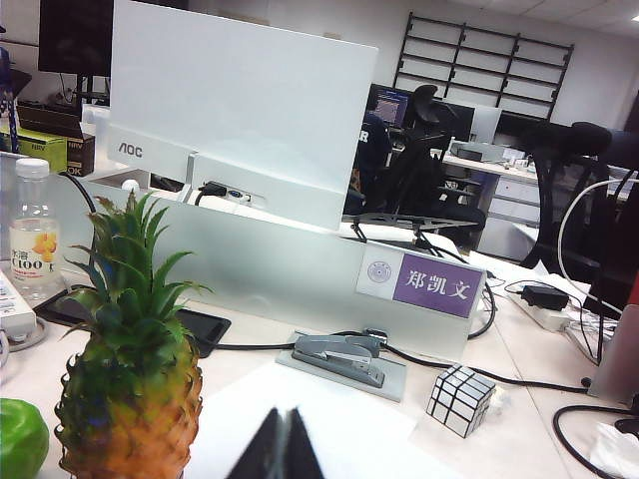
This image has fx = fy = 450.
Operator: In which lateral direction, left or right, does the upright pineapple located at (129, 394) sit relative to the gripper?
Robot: Easy: left.
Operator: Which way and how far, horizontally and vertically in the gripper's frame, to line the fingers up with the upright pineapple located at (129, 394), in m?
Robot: It's 0.124 meters left and 0.164 meters down in the gripper's frame.
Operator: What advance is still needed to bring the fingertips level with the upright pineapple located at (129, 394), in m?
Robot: Estimated 0.138 meters.
